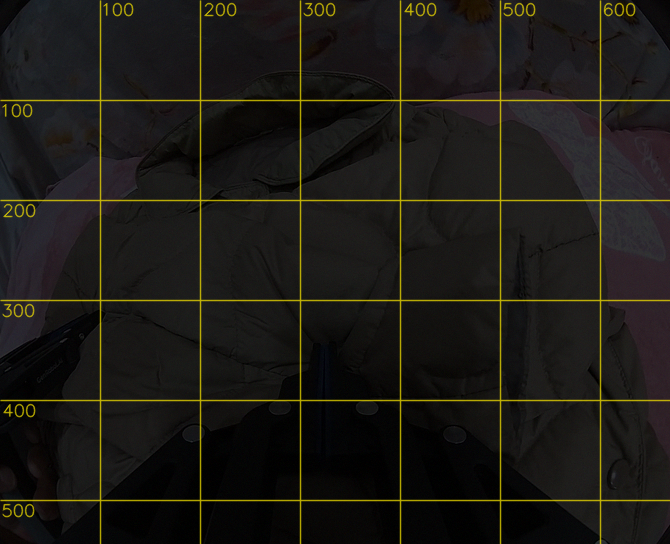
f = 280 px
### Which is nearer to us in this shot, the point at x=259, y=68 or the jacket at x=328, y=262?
the jacket at x=328, y=262

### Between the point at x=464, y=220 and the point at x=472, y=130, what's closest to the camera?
the point at x=464, y=220

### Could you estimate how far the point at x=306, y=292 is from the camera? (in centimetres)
11.0 cm

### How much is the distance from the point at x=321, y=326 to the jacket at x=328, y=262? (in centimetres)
2.6 cm

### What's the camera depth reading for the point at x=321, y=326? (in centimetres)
11.0 cm

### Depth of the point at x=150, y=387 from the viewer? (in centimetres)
9.7 cm

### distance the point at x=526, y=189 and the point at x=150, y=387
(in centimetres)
19.9 cm

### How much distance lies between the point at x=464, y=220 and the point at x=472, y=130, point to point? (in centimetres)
10.5 cm

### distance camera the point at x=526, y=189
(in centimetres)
10.7 cm

